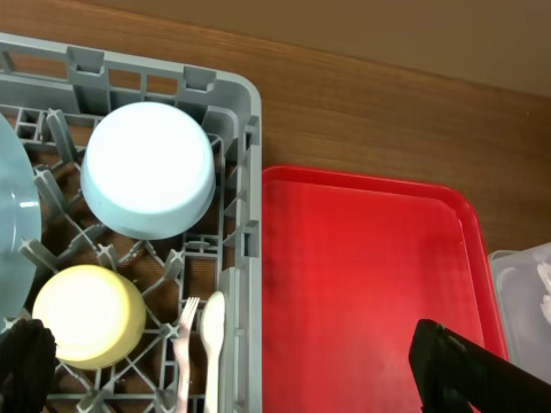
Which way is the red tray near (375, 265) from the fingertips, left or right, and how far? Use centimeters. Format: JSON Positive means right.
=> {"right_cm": 15.8}
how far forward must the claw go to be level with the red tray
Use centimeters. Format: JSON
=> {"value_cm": 26.8}
